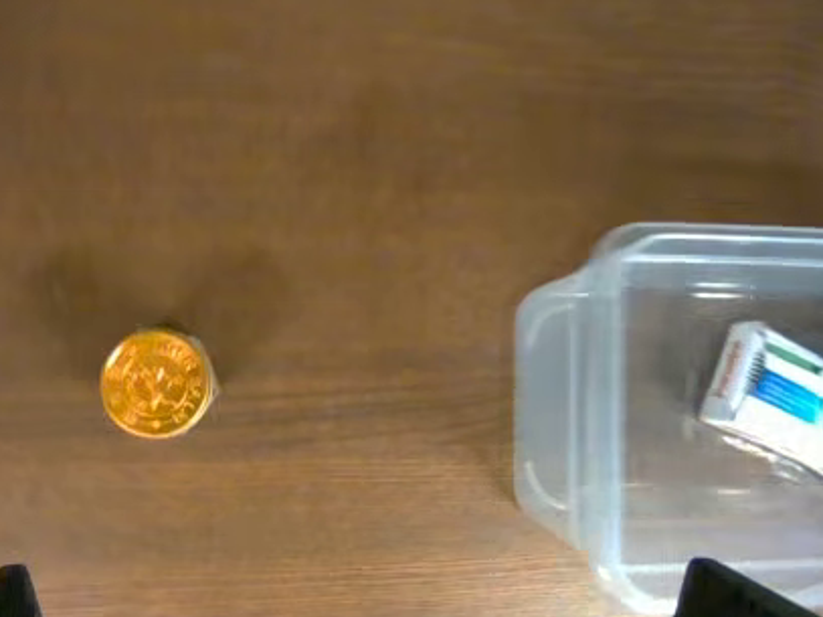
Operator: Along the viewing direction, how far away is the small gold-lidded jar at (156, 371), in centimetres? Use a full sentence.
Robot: Along the camera's viewing axis, the small gold-lidded jar at (156, 371) is 24.3 cm out.
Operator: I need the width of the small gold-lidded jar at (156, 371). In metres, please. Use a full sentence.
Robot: From the image, the width of the small gold-lidded jar at (156, 371) is estimated at 0.041 m.
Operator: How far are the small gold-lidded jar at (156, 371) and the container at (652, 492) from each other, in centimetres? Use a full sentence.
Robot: A string stretched from the small gold-lidded jar at (156, 371) to the container at (652, 492) would measure 24.5 cm.
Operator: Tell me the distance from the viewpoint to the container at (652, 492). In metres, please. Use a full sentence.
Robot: Relative to the camera, the container at (652, 492) sits at a depth of 0.328 m.
